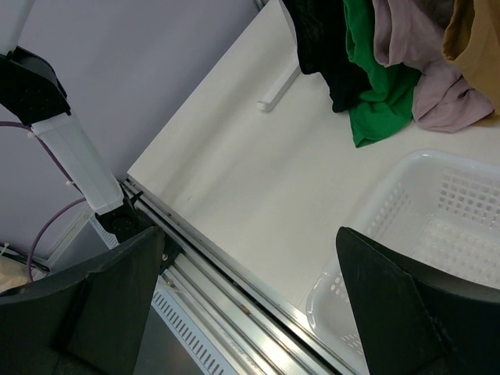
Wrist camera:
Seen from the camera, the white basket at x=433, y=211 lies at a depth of 42.7 centimetres.
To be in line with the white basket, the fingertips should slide 25.6 centimetres to the right.
